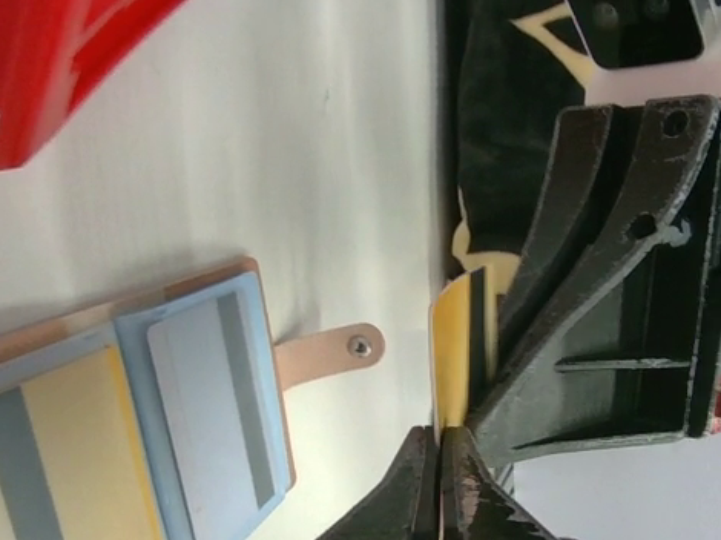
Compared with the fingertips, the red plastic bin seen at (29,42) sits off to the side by 7.1 centimetres to the left.
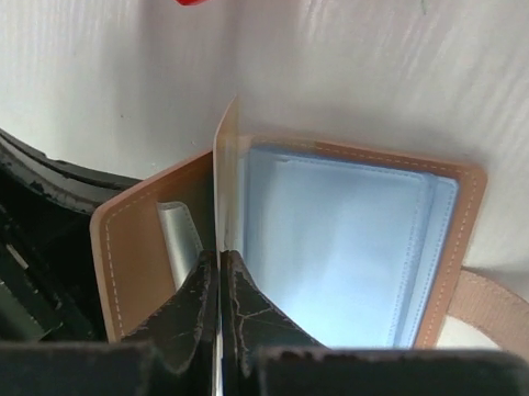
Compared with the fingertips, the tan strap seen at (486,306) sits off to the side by 10.1 centimetres to the right.
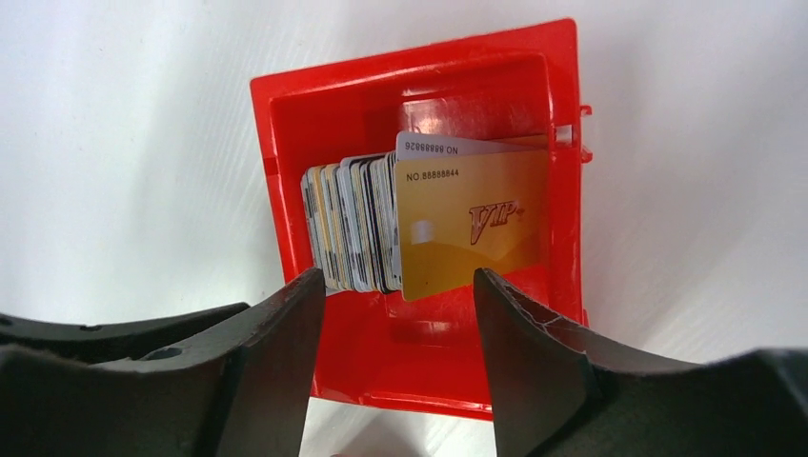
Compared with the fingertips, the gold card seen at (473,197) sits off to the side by 2.8 centimetres to the right.
